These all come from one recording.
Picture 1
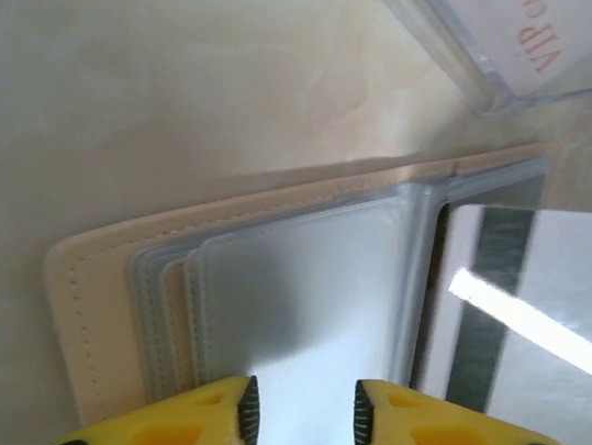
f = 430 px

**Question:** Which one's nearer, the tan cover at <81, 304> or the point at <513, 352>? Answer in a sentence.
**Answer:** It's the tan cover at <81, 304>.

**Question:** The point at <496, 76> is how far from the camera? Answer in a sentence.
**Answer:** Its depth is about 11.0 cm.

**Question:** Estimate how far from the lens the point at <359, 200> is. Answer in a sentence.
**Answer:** The depth is 10.6 cm.

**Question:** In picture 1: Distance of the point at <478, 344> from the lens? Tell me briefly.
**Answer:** Roughly 12.1 cm from the viewpoint.

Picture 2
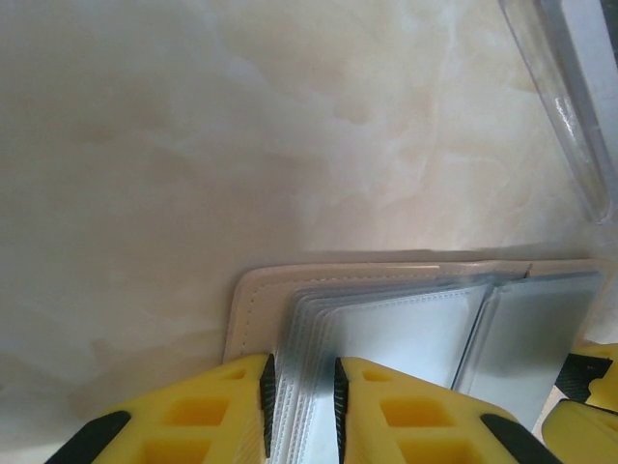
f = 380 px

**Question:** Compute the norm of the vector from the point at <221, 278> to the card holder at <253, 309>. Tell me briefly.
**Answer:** Close to 1.2 cm.

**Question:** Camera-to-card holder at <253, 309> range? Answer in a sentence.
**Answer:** It's 8.9 cm away.

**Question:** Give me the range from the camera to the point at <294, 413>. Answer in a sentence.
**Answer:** It's about 11.0 cm away.

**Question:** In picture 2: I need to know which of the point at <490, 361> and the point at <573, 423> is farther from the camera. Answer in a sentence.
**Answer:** The point at <490, 361> is more distant.

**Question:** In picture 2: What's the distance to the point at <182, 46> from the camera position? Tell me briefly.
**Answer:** 6.3 cm from the camera.

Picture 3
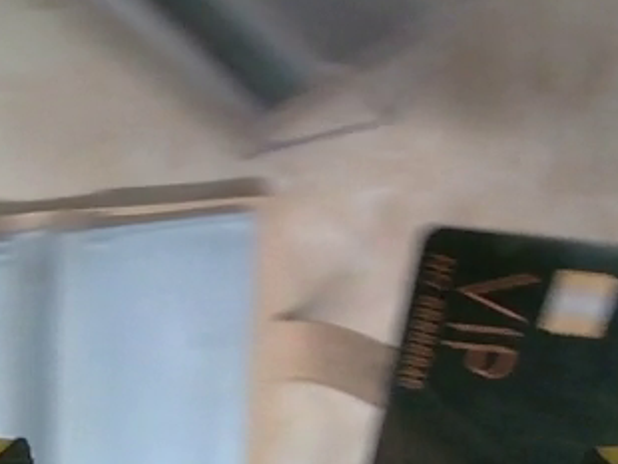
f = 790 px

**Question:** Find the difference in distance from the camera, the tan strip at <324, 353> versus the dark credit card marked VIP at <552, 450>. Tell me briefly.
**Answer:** Roughly 13.5 cm farther from the camera.

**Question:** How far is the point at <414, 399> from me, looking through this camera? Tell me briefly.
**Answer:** Roughly 12.7 cm from the viewpoint.

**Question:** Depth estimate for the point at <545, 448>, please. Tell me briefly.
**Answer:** Maybe 13.0 cm.

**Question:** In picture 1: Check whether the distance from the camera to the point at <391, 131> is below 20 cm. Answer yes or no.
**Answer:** yes

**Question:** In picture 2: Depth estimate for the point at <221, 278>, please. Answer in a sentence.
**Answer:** The depth is 8.3 cm.

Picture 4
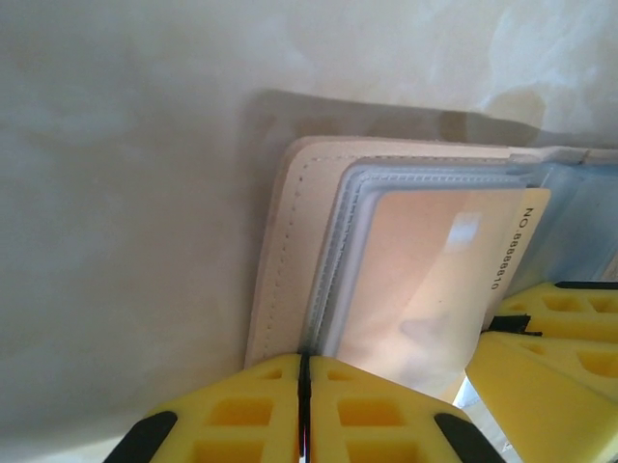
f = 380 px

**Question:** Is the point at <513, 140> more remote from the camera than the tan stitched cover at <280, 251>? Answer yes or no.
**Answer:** yes

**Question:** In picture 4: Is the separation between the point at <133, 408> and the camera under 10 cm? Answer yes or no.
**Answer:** yes

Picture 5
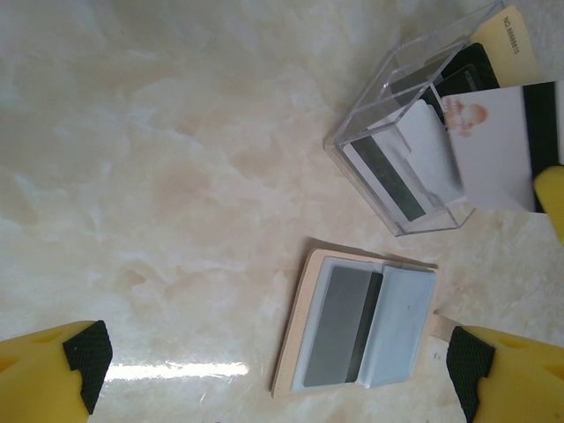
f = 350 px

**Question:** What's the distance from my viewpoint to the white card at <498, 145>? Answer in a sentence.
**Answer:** It's 19.4 cm away.

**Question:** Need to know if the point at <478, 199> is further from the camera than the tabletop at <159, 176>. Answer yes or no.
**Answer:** yes

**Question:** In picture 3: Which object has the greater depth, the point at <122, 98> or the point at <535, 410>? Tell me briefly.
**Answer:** Looks like the point at <122, 98>.

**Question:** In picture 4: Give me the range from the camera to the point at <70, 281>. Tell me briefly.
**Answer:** Depth: 6.2 cm.

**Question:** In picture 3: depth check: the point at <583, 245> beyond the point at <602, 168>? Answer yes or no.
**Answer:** no

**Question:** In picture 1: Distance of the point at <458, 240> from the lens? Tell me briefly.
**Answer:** About 11.6 cm from the camera.

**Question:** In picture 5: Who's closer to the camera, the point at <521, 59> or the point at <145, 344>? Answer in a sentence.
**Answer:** It looks like the point at <145, 344> is nearer.

